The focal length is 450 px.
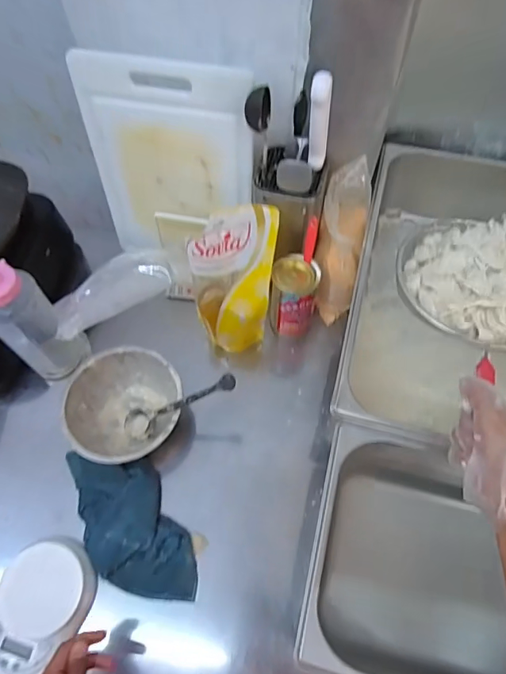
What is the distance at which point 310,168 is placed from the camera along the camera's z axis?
0.596m

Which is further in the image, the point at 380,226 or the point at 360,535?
the point at 380,226

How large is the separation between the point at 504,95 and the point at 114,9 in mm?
628

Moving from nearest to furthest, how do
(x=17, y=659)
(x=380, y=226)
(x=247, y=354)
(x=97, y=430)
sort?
(x=17, y=659), (x=97, y=430), (x=247, y=354), (x=380, y=226)

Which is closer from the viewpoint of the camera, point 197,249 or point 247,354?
point 197,249

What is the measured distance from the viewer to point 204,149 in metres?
0.652

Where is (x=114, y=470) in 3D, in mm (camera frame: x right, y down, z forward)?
(-198, 191, 645)

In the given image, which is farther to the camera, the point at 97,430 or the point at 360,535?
the point at 97,430

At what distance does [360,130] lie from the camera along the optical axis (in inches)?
25.02

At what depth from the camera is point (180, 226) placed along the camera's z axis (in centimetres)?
76.6

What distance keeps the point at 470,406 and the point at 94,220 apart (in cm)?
103.9

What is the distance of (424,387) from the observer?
0.733m

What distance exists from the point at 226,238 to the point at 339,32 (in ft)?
0.909

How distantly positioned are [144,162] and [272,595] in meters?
0.653

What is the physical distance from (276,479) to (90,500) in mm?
274

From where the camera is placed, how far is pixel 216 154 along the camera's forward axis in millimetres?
654

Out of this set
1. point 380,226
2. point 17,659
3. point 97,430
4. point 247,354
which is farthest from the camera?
point 380,226

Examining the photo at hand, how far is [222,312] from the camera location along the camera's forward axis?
0.701 meters

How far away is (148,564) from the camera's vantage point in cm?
60.8

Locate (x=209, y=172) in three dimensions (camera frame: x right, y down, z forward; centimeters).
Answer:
(-6.5, -24.9, 68.1)

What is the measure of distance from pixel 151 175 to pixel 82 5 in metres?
0.218

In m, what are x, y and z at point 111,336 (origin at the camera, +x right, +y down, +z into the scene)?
(-0.248, -0.001, 0.789)

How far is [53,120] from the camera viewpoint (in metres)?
0.950
